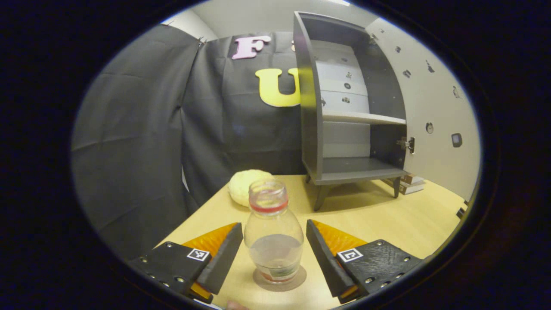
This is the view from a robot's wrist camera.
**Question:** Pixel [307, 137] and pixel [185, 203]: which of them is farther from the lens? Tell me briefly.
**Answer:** Pixel [185, 203], by depth.

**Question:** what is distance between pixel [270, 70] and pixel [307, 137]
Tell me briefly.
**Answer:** About 62.1 cm apart.

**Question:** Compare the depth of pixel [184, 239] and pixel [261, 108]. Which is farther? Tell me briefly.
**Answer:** Probably pixel [261, 108].

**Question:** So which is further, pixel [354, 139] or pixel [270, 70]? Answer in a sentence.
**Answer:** I'd go with pixel [270, 70].

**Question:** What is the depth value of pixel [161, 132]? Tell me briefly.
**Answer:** Close to 58.5 cm.

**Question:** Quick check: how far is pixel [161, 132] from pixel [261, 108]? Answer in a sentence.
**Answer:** It comes to 63.1 cm.

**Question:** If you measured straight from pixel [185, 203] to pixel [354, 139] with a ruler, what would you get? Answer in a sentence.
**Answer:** It comes to 113.0 cm.

